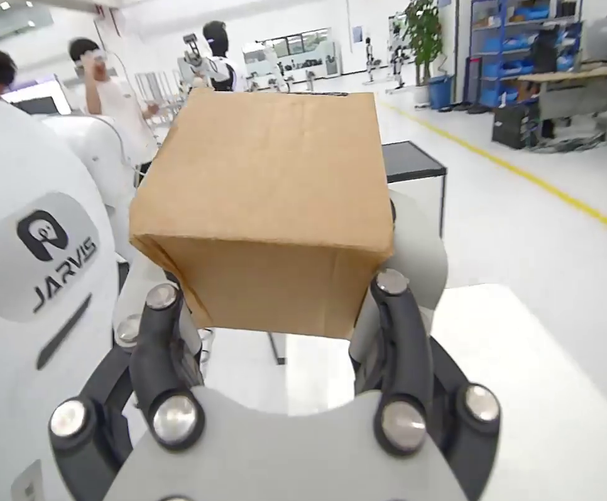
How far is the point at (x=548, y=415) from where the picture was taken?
0.55 m
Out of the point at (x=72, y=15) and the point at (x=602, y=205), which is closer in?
the point at (x=602, y=205)
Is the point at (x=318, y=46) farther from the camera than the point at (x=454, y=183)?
yes
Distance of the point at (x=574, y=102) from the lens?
3.12 m
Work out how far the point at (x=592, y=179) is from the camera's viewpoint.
2.47 m
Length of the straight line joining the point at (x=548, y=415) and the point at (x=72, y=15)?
8.26 m
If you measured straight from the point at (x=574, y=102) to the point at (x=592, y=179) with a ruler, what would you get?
1.35 m
